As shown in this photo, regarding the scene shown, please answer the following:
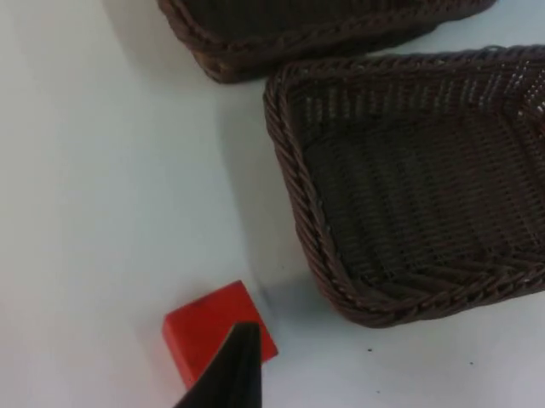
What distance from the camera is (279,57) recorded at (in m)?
0.36

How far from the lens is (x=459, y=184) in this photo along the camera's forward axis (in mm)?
419

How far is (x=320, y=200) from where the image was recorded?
1.238 feet

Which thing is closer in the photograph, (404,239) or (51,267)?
(51,267)

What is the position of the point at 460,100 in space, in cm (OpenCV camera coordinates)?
(15.1, -9.3, 43.2)

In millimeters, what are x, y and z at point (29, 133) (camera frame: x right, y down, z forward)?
(-168, -55, 360)

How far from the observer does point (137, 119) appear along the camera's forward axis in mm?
385

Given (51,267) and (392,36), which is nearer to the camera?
(51,267)

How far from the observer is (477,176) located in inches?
16.79

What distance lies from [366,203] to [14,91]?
26.4 cm

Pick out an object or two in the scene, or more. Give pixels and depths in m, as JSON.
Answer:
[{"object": "red cube", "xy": [220, 329], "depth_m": 0.287}]

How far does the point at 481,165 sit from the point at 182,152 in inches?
9.55

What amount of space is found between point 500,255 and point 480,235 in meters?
0.02

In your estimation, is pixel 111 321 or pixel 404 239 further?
pixel 404 239

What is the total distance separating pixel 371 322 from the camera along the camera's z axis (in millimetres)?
298

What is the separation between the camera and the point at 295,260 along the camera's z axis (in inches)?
14.52

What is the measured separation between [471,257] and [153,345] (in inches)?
9.34

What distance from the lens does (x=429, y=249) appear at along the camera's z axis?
1.270 ft
